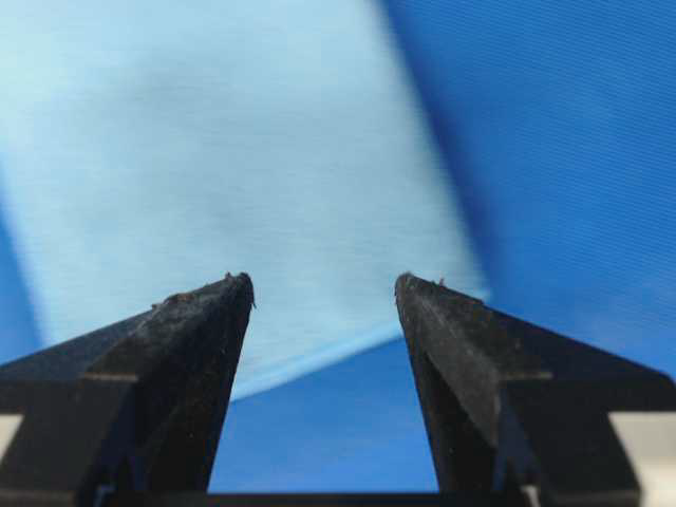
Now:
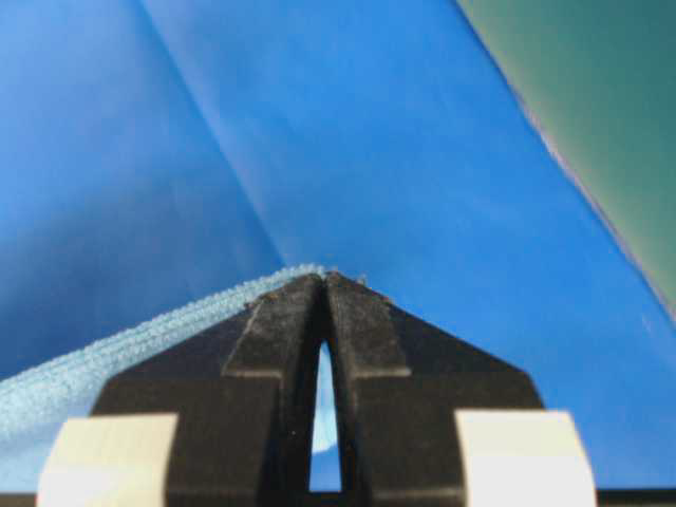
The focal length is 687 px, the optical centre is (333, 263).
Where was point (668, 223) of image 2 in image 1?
out of view
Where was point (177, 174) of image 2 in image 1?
out of view
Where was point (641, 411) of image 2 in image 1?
out of view
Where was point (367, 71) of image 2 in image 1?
out of view
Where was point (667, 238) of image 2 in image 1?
out of view
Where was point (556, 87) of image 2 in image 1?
out of view
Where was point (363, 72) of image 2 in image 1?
out of view
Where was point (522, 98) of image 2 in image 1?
out of view
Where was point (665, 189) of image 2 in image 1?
out of view
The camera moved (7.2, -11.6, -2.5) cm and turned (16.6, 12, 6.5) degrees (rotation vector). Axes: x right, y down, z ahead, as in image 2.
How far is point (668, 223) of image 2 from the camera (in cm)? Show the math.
In image 1: out of view, so can't triangulate
Estimated depth ~ 34.9 cm
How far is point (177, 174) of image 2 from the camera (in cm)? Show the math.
In image 1: out of view, so can't triangulate
Estimated depth ~ 33.7 cm
